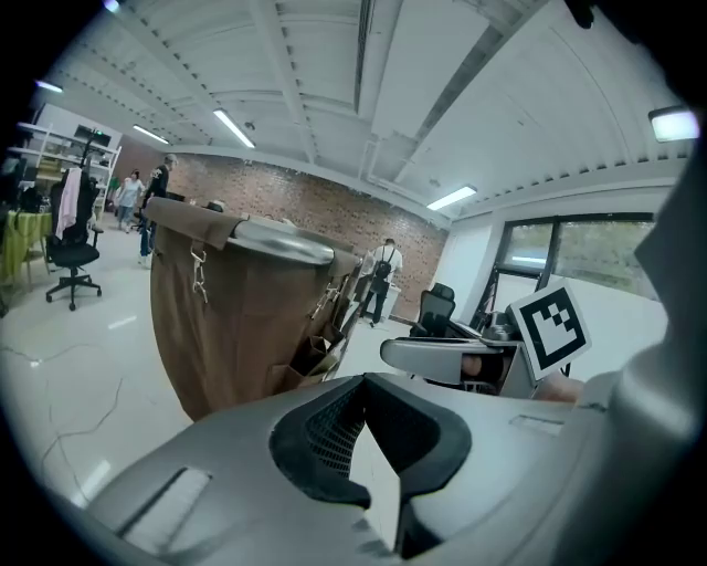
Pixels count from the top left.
**How far is it from the point at column 365, row 184 over to the point at column 377, row 358 in feet? Number only.**
11.0

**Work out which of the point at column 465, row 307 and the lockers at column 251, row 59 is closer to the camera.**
no lockers visible

